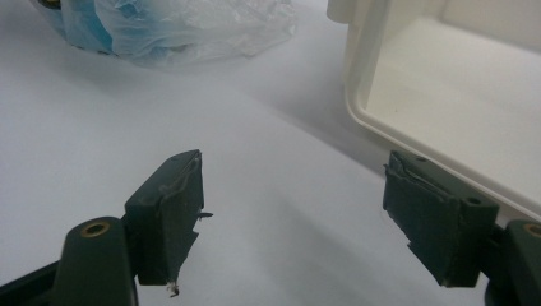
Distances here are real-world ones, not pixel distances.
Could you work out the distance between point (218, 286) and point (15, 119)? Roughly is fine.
About 0.17 m, straight-line.
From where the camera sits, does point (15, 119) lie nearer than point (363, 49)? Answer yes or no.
no
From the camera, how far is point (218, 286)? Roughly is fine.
Approximately 0.12 m.
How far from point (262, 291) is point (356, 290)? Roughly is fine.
Looks like 0.04 m.
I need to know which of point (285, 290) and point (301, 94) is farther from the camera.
Point (301, 94), it's more distant.
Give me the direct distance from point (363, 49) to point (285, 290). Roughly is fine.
Approximately 0.11 m.
